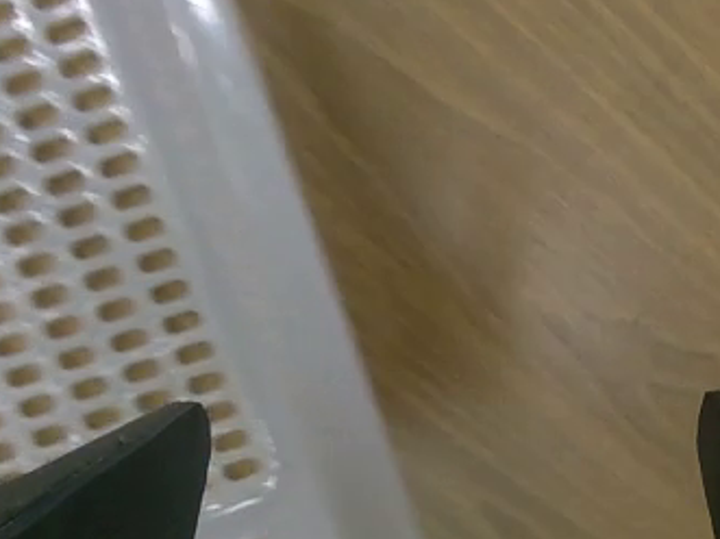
Prompt: gripper has to go left to reach the white basket at (x=48, y=233)?
1: No
2: Yes
Response: 2

Prompt: From this vantage point, how far off is the white basket at (x=48, y=233)?
1: 0.121 m
2: 0.245 m
Response: 2

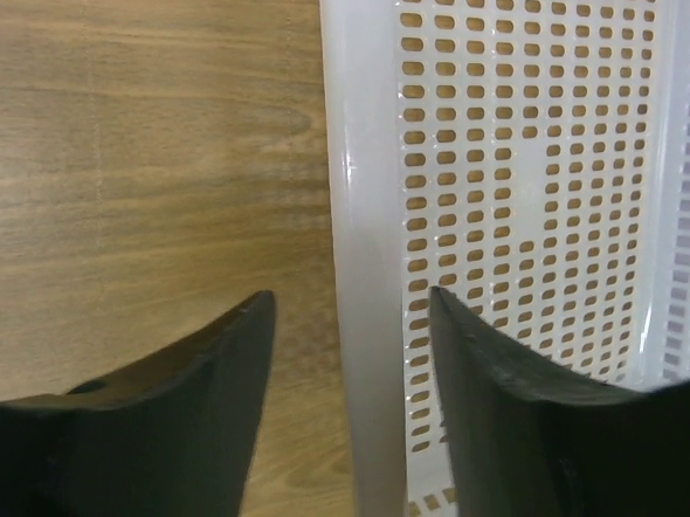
Prompt: gripper has to go left to reach the white basket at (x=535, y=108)?
1: Yes
2: No
Response: 2

Prompt: From this vantage point, how far off is the white basket?
1: 0.054 m
2: 0.110 m
3: 0.225 m
Response: 3

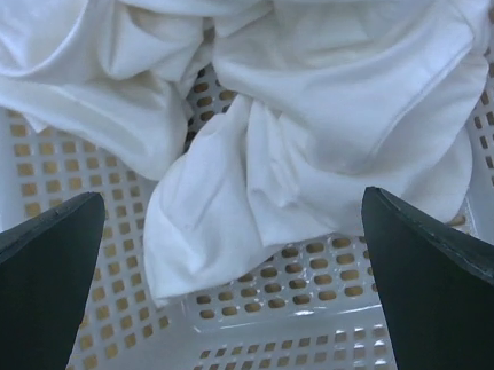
Prompt: gripper has to go left to reach the white basket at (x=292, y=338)?
1: Yes
2: No
Response: 2

Prompt: From this vantage point, how far off is the white basket?
1: 0.555 m
2: 0.273 m
3: 1.130 m
Response: 2

